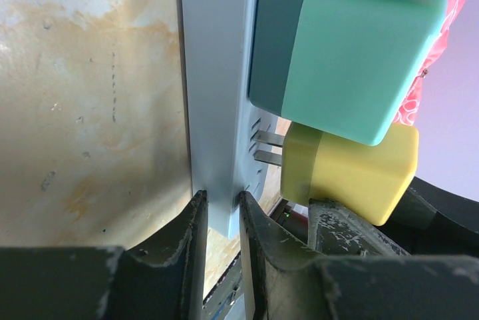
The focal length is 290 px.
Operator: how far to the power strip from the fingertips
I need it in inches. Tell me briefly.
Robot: My estimate: 2.0 inches.
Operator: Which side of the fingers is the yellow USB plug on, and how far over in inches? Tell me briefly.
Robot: Approximately 1.7 inches right.
